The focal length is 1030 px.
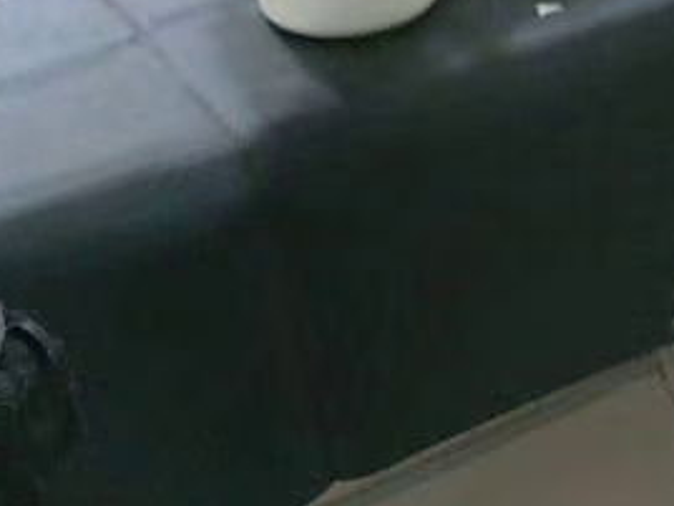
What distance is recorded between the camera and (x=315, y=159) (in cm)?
25.2

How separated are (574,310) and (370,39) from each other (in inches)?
3.75

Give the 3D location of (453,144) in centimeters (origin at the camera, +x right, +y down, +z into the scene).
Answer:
(2.9, -2.7, 26.1)

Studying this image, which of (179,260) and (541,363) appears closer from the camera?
(179,260)

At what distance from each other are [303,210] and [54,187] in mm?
60

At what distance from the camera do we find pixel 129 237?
23.8 centimetres

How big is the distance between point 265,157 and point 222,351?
0.049 metres

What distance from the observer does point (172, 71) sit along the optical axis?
0.283 m

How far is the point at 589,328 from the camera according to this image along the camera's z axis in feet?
0.966

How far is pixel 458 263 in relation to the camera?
10.69 inches

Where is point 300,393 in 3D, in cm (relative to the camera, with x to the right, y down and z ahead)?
(-1.0, 3.7, 26.8)

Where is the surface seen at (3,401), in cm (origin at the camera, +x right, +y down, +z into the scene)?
(-2.8, 1.3, 8.6)

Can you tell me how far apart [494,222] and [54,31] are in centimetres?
14.8

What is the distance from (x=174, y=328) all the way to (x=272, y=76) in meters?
0.074

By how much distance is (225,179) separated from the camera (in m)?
0.246

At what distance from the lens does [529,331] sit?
0.287 m

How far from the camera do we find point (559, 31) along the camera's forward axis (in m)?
0.273

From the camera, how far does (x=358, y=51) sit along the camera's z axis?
0.915 ft

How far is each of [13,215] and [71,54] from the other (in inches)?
3.19

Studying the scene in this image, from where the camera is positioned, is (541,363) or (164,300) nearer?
(164,300)
